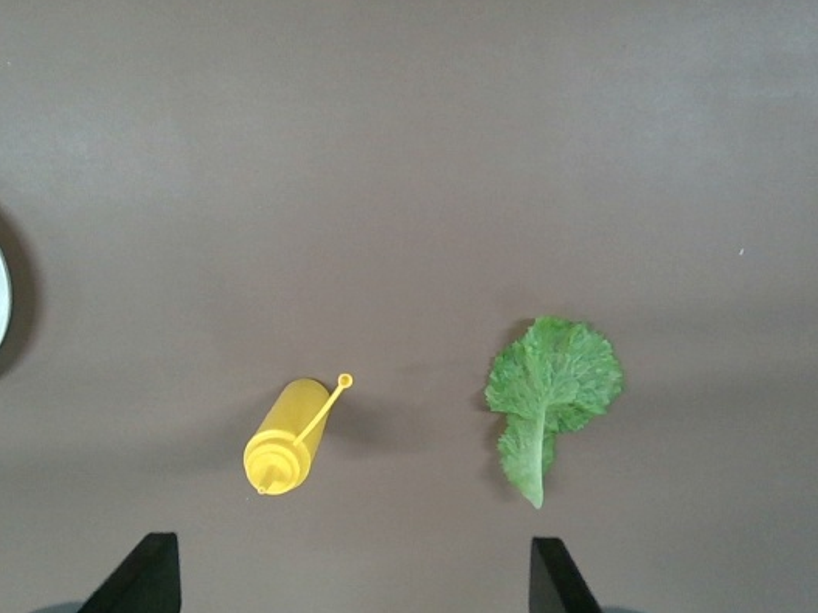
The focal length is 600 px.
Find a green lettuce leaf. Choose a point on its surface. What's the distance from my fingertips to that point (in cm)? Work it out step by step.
Where the fingertips would meet: pixel (360, 552), depth ≈ 16.4 cm
Green lettuce leaf: pixel (556, 377), depth ≈ 53.8 cm
Forward = object depth − fingertip depth = 53.8 − 16.4 = 37.4 cm
Right of the fingertips ≈ 15.1 cm
Down from the fingertips ≈ -2.0 cm
Total distance = √(forward² + right² + down²) = √(37.4² + 15.1² + (-2.0)²) = 40.4 cm
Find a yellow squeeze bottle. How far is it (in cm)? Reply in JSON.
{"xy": [280, 453], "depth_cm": 41.4}
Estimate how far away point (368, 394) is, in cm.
56.2
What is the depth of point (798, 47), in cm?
50.4
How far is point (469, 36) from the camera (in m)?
0.50
